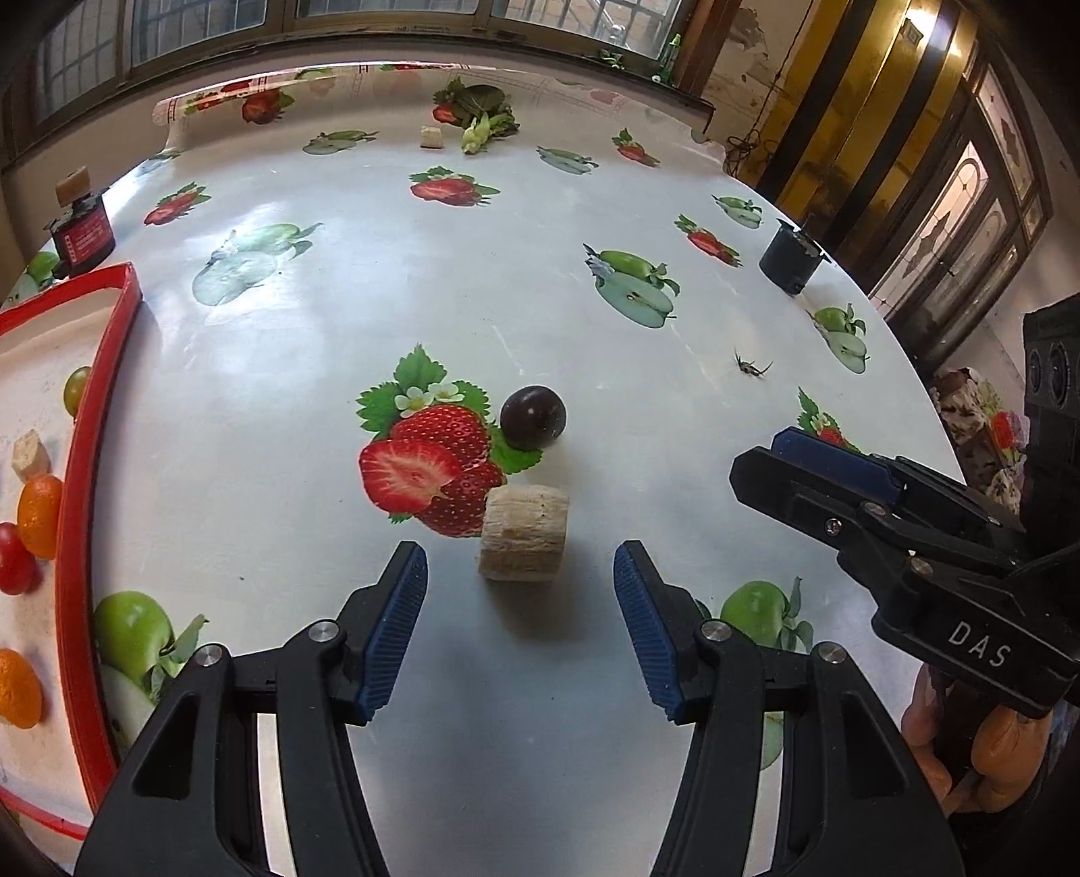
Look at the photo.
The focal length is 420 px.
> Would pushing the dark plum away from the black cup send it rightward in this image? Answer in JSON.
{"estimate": "no"}
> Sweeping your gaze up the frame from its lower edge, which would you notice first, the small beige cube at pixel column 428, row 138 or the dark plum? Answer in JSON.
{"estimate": "the dark plum"}
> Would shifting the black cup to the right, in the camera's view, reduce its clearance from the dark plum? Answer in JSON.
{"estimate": "no"}
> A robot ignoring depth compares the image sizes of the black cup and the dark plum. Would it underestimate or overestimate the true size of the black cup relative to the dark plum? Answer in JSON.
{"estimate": "underestimate"}
